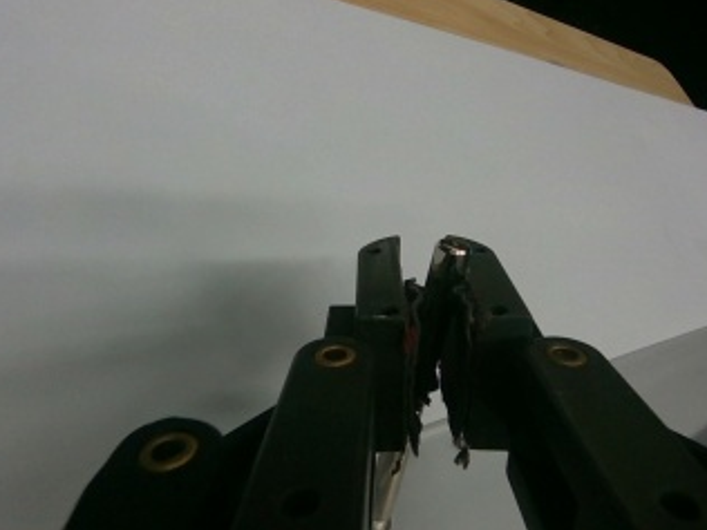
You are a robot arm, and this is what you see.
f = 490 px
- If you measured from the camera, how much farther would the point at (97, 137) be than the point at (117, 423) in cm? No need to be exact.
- The point at (97, 137) is more remote from the camera than the point at (117, 423) by 3 centimeters.
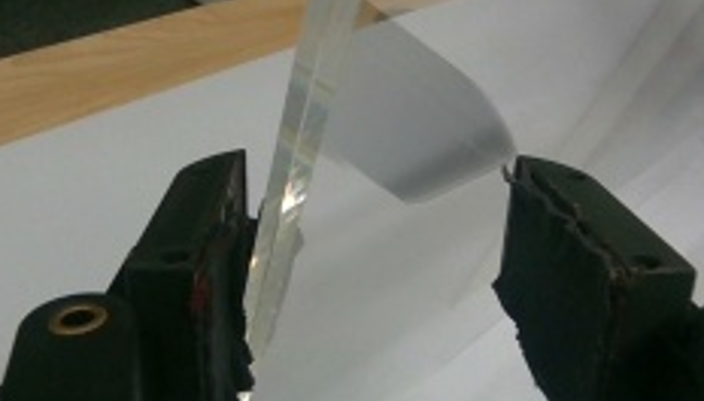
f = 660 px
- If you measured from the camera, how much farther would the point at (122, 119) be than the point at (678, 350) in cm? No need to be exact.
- The point at (122, 119) is more remote from the camera than the point at (678, 350) by 21 centimeters.
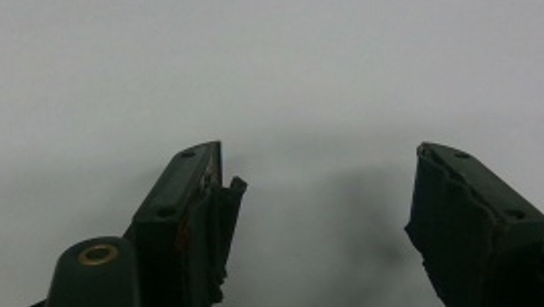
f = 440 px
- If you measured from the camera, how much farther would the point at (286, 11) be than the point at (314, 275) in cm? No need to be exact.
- The point at (286, 11) is more remote from the camera than the point at (314, 275) by 4 centimeters.
